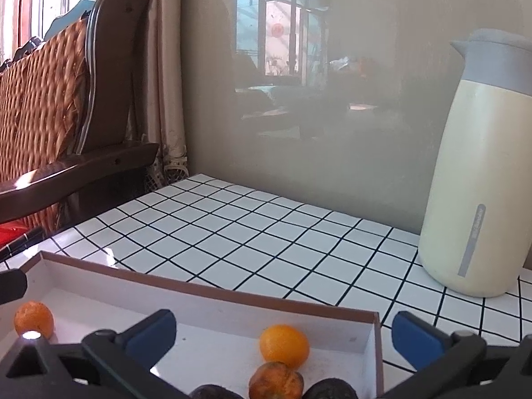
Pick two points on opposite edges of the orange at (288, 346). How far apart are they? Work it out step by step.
Physical size ~ 3.7 cm
Opposite edges: (259, 337), (309, 353)
Apparent size = sqrt((309 - 259)**2 + (353 - 337)**2) = 52 px
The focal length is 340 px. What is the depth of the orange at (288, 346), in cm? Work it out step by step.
Depth = focal length * physical size / apparent size = 340 * 3.7 / 52 = 24.2 cm
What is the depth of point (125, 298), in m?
0.28
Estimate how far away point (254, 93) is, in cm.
53.6
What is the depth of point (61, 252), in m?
0.37
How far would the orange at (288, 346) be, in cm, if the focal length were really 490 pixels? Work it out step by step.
Depth = focal length * physical size / apparent size = 490 * 3.7 / 52 = 34.9 cm
